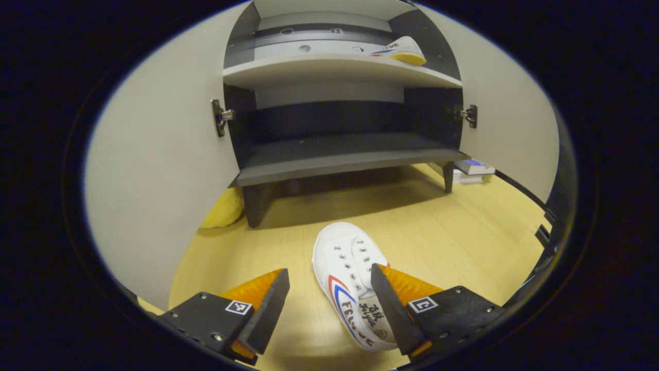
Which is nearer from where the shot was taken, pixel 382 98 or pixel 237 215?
pixel 237 215

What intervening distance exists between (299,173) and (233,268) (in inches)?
7.38

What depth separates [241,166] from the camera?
0.250m

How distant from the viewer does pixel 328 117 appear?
430 mm

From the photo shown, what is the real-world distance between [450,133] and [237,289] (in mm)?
466

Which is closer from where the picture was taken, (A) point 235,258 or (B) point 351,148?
(A) point 235,258

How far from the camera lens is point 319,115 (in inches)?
16.62

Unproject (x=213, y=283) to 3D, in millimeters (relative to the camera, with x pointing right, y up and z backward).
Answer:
(-166, -155, -154)

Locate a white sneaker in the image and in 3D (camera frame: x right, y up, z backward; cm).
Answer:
[350, 281], at (2.1, -10.6, -14.1)

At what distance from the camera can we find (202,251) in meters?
0.211

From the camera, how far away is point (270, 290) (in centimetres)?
9.7

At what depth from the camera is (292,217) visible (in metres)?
0.292

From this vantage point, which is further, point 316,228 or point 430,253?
point 316,228

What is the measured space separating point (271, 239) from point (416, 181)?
1.190 ft

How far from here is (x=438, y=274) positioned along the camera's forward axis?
0.147 meters

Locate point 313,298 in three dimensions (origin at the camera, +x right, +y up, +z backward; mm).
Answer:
(-18, -143, -149)

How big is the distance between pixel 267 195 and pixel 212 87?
0.289 meters

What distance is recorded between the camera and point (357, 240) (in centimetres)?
19.1
